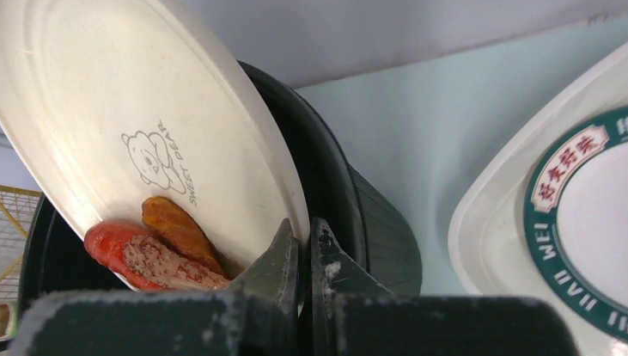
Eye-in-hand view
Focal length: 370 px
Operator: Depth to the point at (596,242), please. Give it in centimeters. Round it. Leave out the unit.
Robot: 32
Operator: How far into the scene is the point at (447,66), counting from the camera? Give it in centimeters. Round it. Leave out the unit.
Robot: 42
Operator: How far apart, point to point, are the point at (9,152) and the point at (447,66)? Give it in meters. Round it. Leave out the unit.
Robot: 0.78
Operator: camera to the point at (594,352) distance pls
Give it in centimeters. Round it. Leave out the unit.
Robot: 31
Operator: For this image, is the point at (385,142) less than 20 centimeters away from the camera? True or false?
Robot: False
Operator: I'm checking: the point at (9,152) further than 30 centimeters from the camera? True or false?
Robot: True
